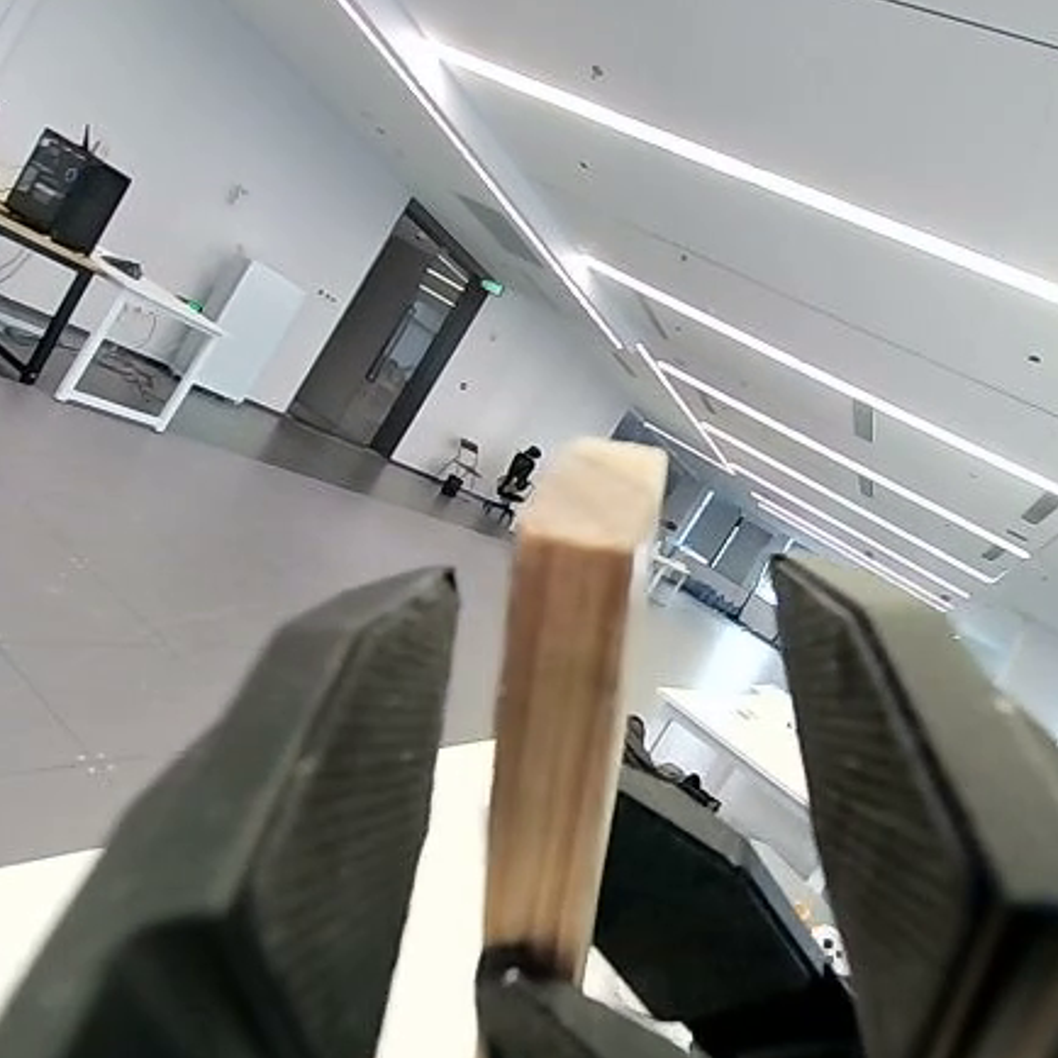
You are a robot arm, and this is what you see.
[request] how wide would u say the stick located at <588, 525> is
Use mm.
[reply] 16 mm.
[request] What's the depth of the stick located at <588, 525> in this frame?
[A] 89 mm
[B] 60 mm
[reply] A
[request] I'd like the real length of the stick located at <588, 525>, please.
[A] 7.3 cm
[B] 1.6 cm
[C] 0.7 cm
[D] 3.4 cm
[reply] A
